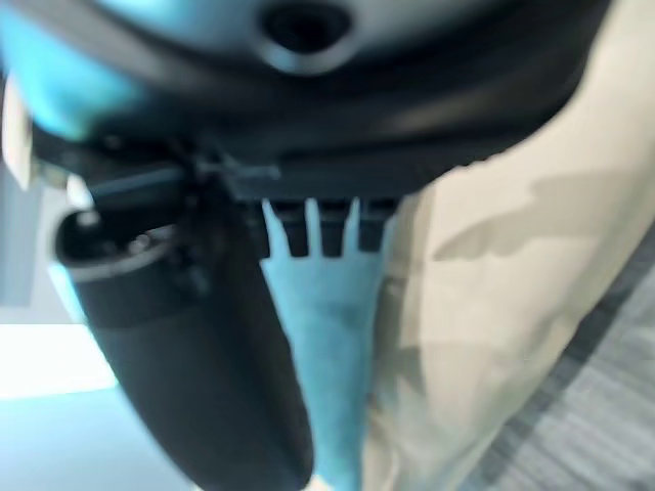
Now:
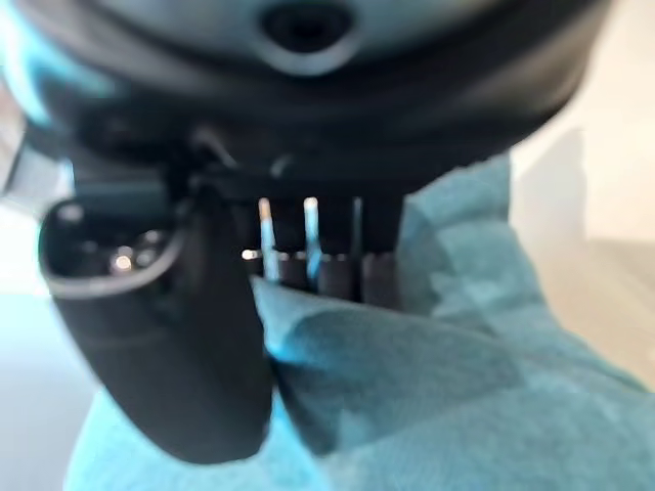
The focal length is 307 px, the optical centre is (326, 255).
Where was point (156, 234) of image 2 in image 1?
moved
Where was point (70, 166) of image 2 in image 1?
moved
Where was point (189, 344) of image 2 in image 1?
on the gripper
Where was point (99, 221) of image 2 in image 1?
on the gripper
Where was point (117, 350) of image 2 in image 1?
on the gripper
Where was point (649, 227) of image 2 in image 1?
hidden
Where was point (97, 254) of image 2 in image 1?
on the gripper
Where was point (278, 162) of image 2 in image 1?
on the gripper
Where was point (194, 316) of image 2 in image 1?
on the gripper
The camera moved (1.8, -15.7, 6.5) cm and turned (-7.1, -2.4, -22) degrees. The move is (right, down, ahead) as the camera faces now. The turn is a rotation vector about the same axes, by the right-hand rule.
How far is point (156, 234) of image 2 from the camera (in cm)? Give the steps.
Same point in image 1: it moved, so can't triangulate
Estimated depth ≈ 6.3 cm
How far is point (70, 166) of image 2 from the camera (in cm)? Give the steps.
Same point in image 1: it moved, so can't triangulate
Estimated depth ≈ 5.7 cm
